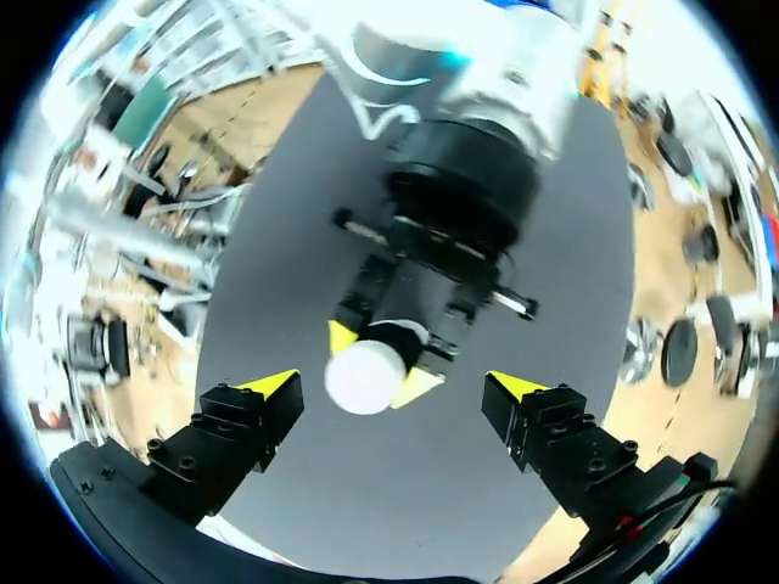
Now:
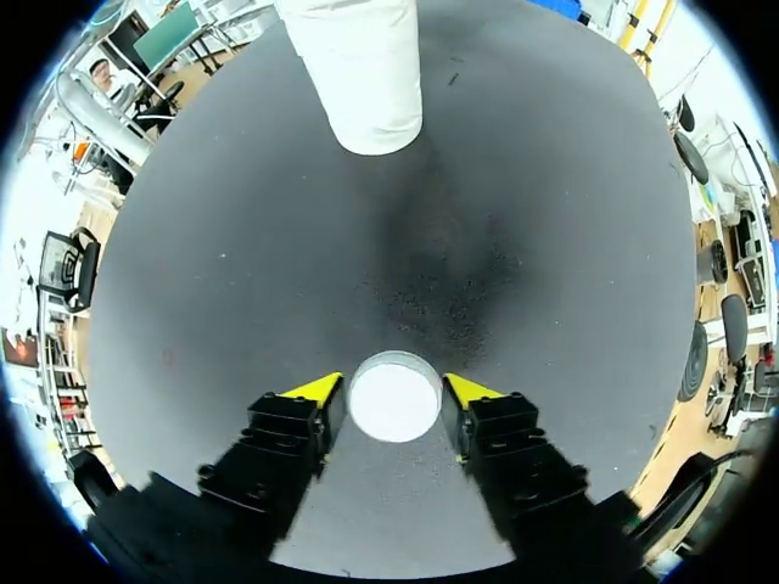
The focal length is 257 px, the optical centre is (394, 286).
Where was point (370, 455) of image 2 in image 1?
[426, 489]
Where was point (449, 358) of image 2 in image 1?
[453, 453]
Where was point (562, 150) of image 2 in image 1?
[516, 338]
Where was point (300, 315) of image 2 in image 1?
[389, 446]
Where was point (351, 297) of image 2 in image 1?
[410, 437]
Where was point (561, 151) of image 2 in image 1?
[515, 339]
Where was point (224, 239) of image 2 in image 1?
[333, 413]
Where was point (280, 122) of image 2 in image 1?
hidden
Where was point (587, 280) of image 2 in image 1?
hidden
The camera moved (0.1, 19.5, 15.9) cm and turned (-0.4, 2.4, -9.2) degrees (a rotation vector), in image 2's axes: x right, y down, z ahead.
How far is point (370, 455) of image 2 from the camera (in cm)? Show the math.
Same point in image 1: (426, 489)
Lens distortion: too large to triangulate
Depth by eye ≈ 12.5 cm
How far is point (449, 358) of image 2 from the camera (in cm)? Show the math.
Same point in image 1: (453, 453)
Lens distortion: too large to triangulate
Depth by eye ≈ 13.2 cm
